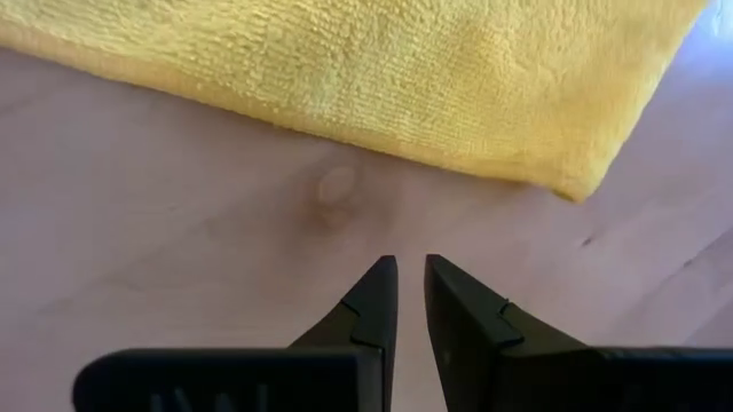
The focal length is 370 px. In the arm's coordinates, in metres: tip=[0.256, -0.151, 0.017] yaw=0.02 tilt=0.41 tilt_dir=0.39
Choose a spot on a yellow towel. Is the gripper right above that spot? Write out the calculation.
Yellow towel: at (485, 87)
Spot straight below the gripper: (369, 248)
Gap right in the image ≈ 0.044 m
Gap up in the image ≈ 0.057 m
Image right, in the arm's axes = (cos(yaw), sin(yaw)) = (cos(0.02), sin(0.02)) = (1.000, 0.020)
Image up, in the arm's axes = (-sin(yaw), cos(yaw)) = (-0.020, 1.000)
Move = gap right · image right + gap up · image up = 0.044 · (1.000, 0.020) + 0.057 · (-0.020, 1.000) = (0.043, 0.058) m
Goal = tip + move = (0.256, -0.151) + (0.043, 0.058) = (0.299, -0.093) m
Length of the move = √(0.043² + 0.058²) = 0.072 m
Lined up (within 0.02 m)? 0.072 ≥ 0.02, so no
